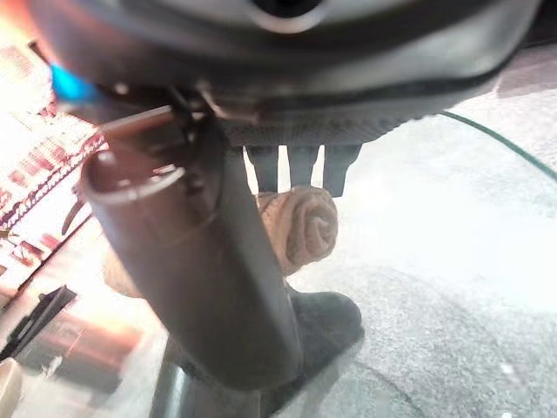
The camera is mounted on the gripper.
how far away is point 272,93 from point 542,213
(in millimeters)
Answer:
approximately 618 millimeters
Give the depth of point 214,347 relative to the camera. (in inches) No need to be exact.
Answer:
approximately 3 inches
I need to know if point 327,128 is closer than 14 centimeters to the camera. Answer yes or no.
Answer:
yes
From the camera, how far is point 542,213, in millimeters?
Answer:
approximately 456 millimeters
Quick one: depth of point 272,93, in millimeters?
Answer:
approximately 52 millimeters
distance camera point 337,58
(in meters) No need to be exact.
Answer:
approximately 0.05 meters
